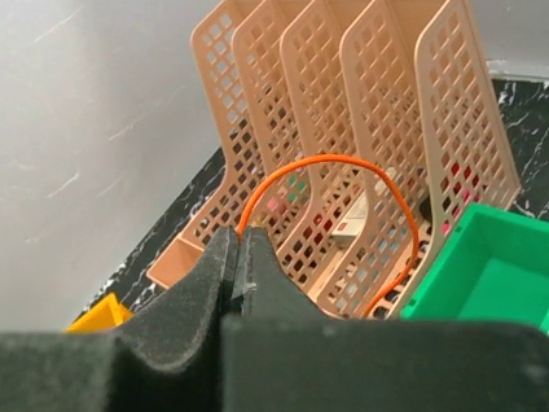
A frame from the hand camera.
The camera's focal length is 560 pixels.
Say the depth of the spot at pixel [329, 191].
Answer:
66.5cm.
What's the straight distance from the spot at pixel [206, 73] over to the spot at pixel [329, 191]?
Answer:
21.1cm.
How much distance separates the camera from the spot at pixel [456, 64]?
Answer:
49.2cm.
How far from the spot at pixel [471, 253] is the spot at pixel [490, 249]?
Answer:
3.5cm.
